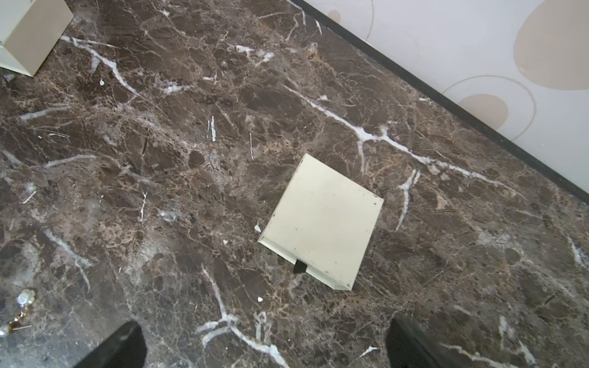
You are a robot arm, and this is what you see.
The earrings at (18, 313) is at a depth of 170 mm.
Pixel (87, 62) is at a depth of 240 mm.
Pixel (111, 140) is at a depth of 224 mm.
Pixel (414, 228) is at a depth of 272 mm.
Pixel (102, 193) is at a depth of 209 mm.
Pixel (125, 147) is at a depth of 225 mm.
